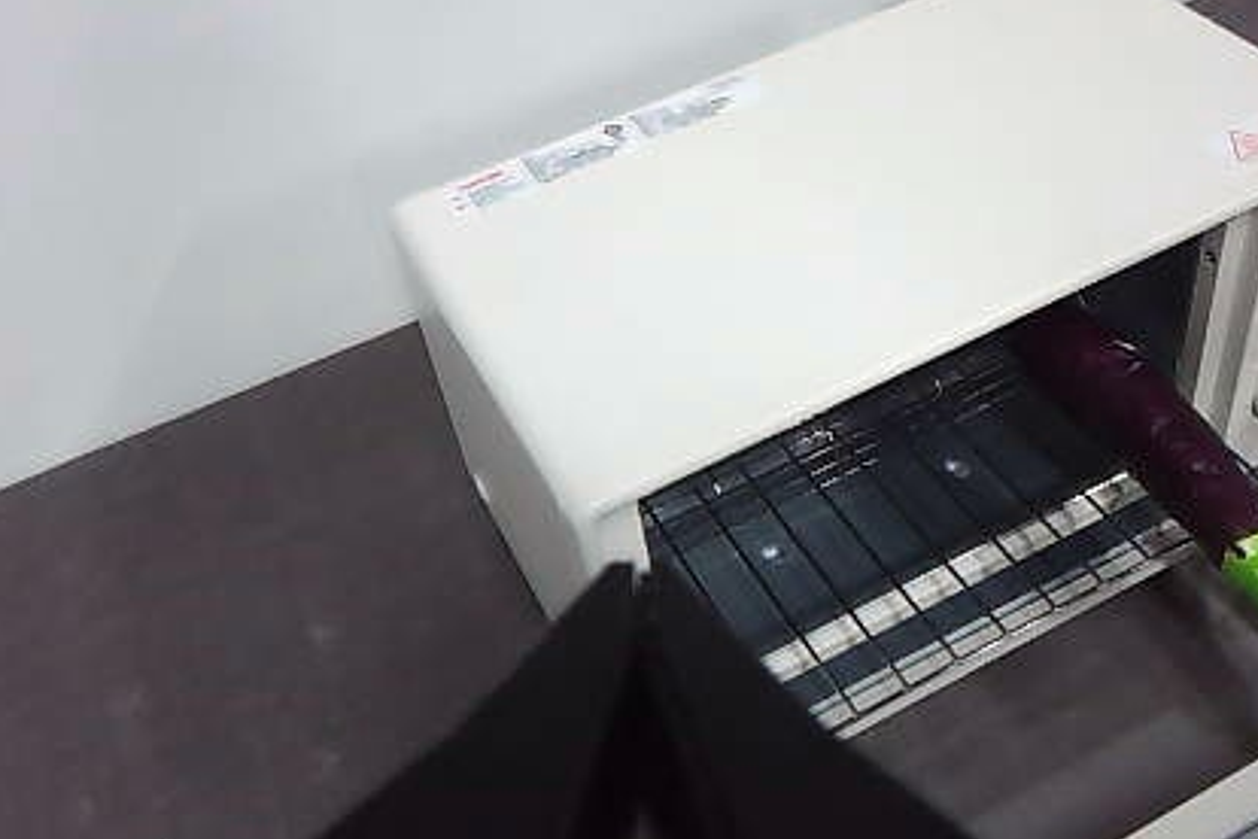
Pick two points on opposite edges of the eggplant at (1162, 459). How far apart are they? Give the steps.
Real span ≈ 3.4 cm
Opposite edges: (1141, 481), (1201, 421)
Apparent span = sqrt((1201 - 1141)^2 + (481 - 421)^2) = 85 px
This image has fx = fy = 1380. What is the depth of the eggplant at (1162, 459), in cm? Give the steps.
Depth = focal length * real span / apparent span = 1380 * 3.4 / 85 = 55.2 cm
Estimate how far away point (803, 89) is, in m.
0.62
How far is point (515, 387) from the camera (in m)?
0.50
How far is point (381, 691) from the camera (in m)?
0.66
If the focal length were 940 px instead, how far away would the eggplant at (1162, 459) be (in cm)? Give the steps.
Depth = focal length * real span / apparent span = 940 * 3.4 / 85 = 37.6 cm
